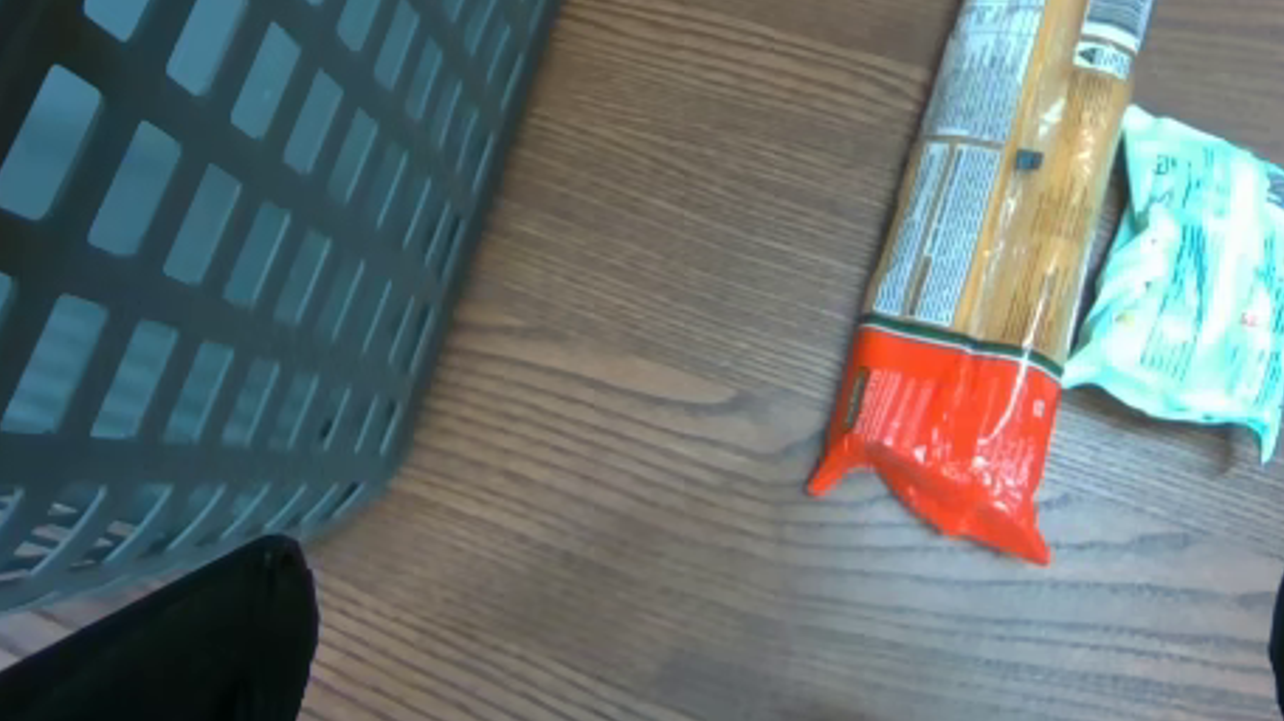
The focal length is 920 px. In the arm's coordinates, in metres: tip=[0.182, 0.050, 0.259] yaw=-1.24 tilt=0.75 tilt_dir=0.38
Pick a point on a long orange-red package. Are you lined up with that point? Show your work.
Long orange-red package: at (953, 378)
Spot straight below the gripper: (803, 560)
Offset right in the picture ≈ 0.053 m
Offset up in the picture ≈ 0.063 m
Picture right, in the arm's axes = (cos(yaw), sin(yaw)) = (cos(-1.24), sin(-1.24)) = (0.325, -0.946)
Picture up, in the arm's axes = (-sin(yaw), cos(yaw)) = (0.946, 0.325)
Move = offset right × picture right + offset up × picture up = 0.053 × (0.325, -0.946) + 0.063 × (0.946, 0.325) = (0.077, -0.030) m
New position = tip + move = (0.182, 0.050) + (0.077, -0.030) = (0.259, 0.020) m
Length of the move = √(0.077² + (-0.030)²) = 0.083 m
Lined up (within 0.02 m)? 0.083 ≥ 0.02, so no
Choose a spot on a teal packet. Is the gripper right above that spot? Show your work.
Teal packet: at (1184, 347)
Spot straight below the gripper: (803, 560)
Offset right in the picture ≈ 0.139 m
Offset up in the picture ≈ 0.076 m
Picture right, in the arm's axes = (cos(yaw), sin(yaw)) = (cos(-1.24), sin(-1.24)) = (0.325, -0.946)
Picture up, in the arm's axes = (-sin(yaw), cos(yaw)) = (0.946, 0.325)
Move = offset right × picture right + offset up × picture up = 0.139 × (0.325, -0.946) + 0.076 × (0.946, 0.325) = (0.117, -0.107) m
New position = tip + move = (0.182, 0.050) + (0.117, -0.107) = (0.299, -0.057) m
Length of the move = √(0.117² + (-0.107)²) = 0.159 m
Lined up (within 0.02 m)? 0.159 ≥ 0.02, so no
